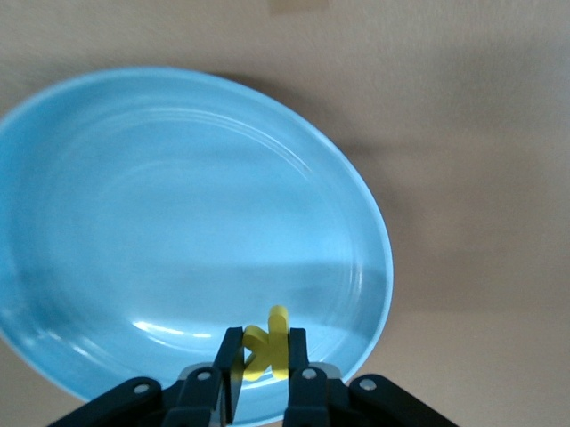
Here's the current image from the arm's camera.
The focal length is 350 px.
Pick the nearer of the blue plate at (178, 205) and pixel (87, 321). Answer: The blue plate at (178, 205)
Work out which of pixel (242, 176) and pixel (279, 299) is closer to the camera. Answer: Pixel (242, 176)
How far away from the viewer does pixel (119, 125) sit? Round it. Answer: ~0.14 m
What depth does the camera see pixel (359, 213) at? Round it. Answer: ~0.15 m
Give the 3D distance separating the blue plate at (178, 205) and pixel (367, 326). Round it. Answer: ~0.11 m
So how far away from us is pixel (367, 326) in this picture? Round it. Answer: ~0.17 m
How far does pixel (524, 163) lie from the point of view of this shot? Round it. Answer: ~0.16 m
